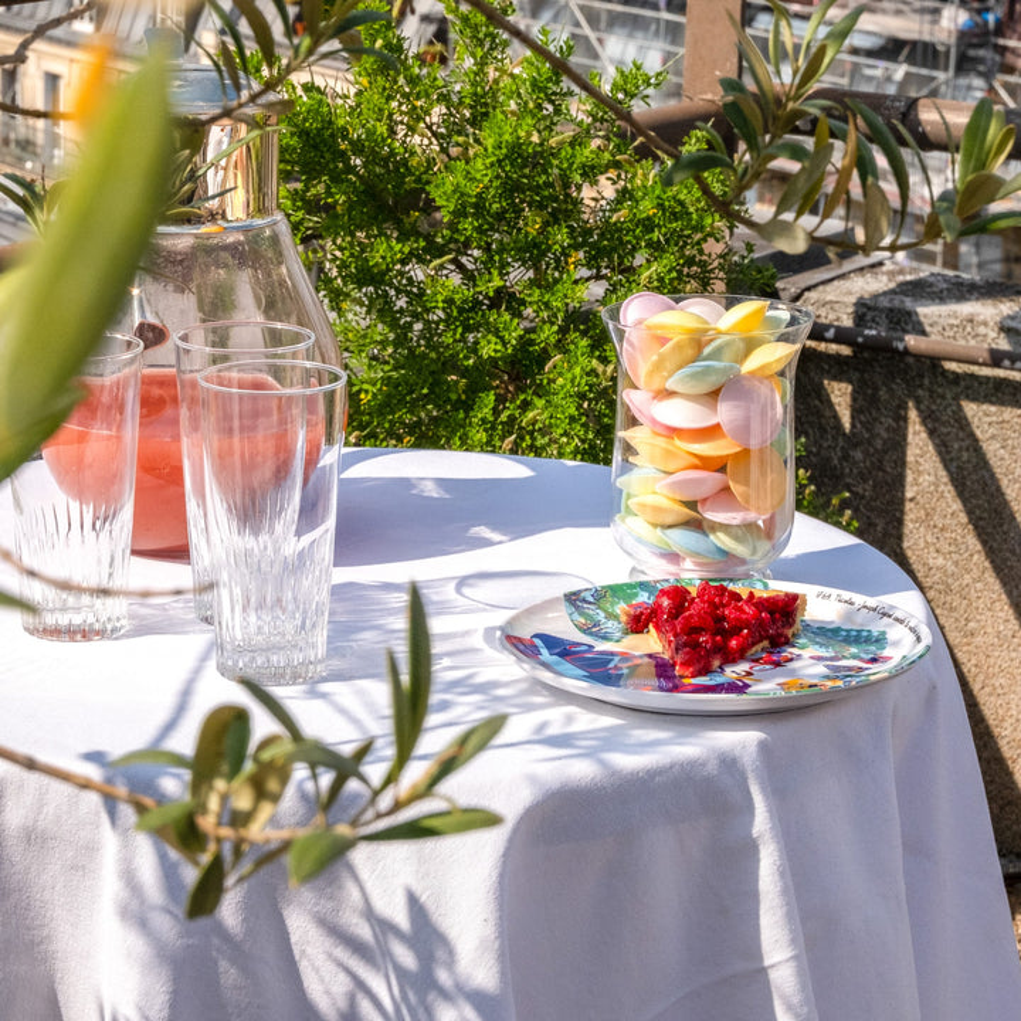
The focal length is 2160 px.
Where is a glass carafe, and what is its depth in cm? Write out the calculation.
Position in the image: (210, 282)
Endpoints: (155, 555), (248, 108)
Span in pixels = √((248 - 155)² + (555 - 108)²) = 457 px
Real span ≈ 25.2 cm
Depth = focal length × real span / span in pixels = 2160 × 25.2 / 457 = 119.1 cm
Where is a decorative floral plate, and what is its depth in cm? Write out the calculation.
Position in the image: (743, 685)
Endpoints: (501, 647), (926, 651)
Span in pixels = √((926 - 501)² + (651 - 647)²) = 425 px
Real span ≈ 20.4 cm
Depth = focal length × real span / span in pixels = 2160 × 20.4 / 425 = 103.7 cm
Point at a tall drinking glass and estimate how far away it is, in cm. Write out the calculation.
Position in the image: (272, 512)
Endpoints: (270, 682), (272, 359)
Span in pixels = √((272 - 270)² + (682 - 359)²) = 323 px
Real span ≈ 15.0 cm
Depth = focal length × real span / span in pixels = 2160 × 15.0 / 323 = 100.3 cm
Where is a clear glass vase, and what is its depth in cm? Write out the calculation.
Position in the image: (705, 431)
Endpoints: (702, 576), (708, 295)
Span in pixels = √((708 - 702)² + (576 - 295)²) = 281 px
Real span ≈ 14.9 cm
Depth = focal length × real span / span in pixels = 2160 × 14.9 / 281 = 114.5 cm
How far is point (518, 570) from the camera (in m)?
1.17
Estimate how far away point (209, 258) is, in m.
1.18
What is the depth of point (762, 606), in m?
1.05
